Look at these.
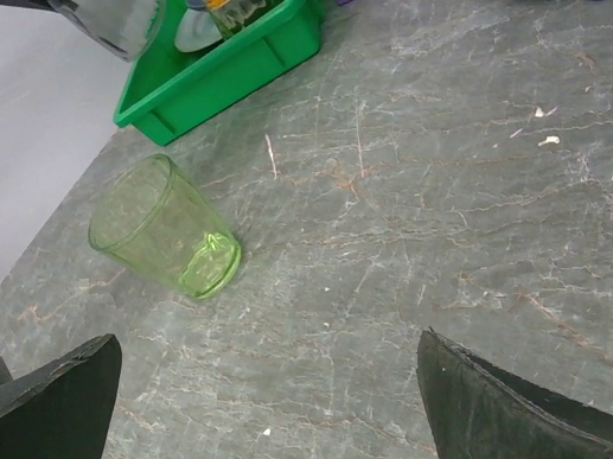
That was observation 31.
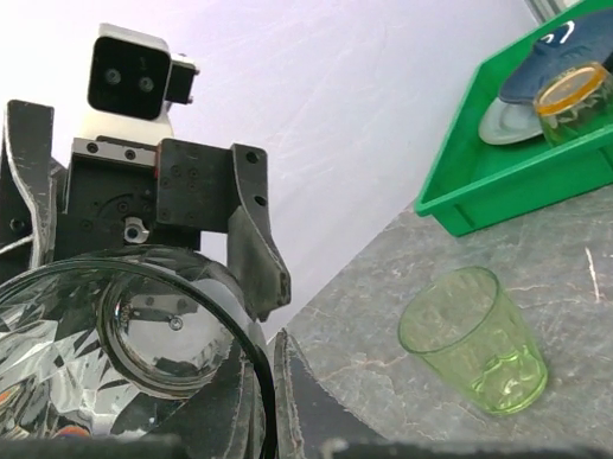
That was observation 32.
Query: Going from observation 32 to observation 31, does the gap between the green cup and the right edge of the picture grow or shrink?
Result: grow
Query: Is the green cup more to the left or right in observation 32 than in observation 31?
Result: right
